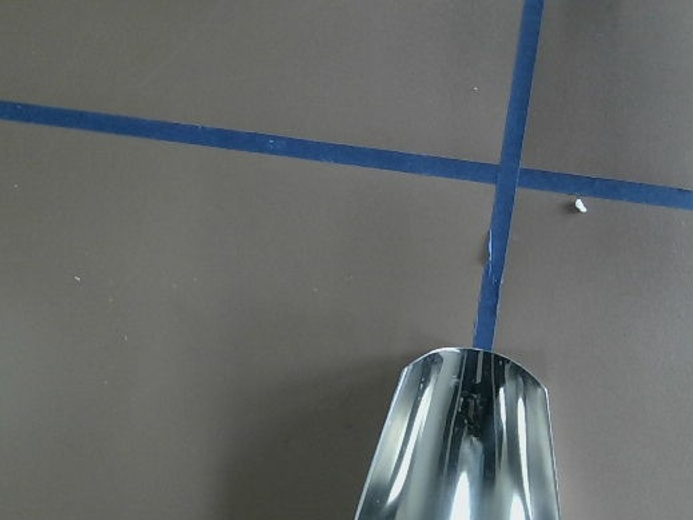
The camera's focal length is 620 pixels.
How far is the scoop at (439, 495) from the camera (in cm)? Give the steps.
Physical size ≈ 9.5 cm
Opposite edges: (362, 495), (558, 495)
Apparent size = 558 − 362 = 196 px
Depth = focal length × physical size / apparent size = 620 × 9.5 / 196 = 30.1 cm
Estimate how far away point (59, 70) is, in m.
0.33
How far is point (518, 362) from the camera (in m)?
0.32
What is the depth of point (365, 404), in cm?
32.1
